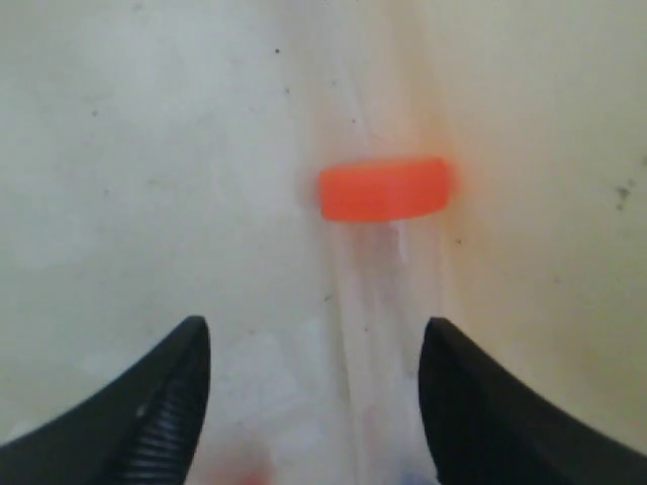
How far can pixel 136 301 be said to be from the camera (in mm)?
139

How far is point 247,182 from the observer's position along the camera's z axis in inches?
5.59

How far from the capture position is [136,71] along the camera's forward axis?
13.1cm

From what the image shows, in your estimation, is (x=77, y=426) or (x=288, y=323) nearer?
(x=77, y=426)

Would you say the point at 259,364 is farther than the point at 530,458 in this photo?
Yes

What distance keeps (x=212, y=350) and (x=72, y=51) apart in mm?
88

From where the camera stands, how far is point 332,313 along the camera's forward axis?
15.4 centimetres

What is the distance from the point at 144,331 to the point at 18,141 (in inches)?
2.32

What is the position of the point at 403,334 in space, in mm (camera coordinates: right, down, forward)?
(26, 37, 161)

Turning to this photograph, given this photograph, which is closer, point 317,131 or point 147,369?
point 147,369

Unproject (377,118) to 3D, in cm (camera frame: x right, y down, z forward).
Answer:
(1.7, -3.0, 14.8)

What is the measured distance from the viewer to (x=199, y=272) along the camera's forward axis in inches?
5.58

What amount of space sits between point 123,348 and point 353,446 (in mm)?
78

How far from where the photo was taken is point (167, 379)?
87 mm

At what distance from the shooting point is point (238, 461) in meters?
0.15

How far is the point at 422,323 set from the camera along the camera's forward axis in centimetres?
16.2

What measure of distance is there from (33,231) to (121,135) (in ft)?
0.11
